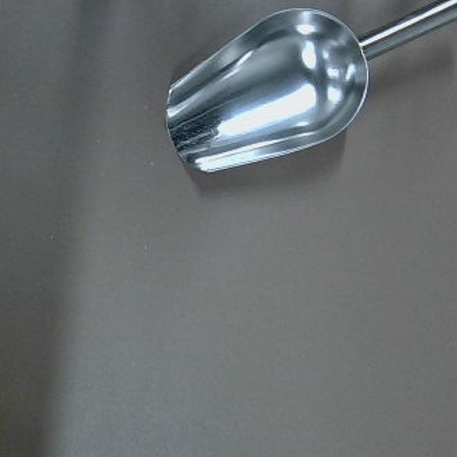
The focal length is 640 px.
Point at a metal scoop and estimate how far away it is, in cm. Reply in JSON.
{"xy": [281, 89], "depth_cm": 47.0}
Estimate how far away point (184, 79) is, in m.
0.472
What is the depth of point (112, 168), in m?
0.485
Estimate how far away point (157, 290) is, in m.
0.482
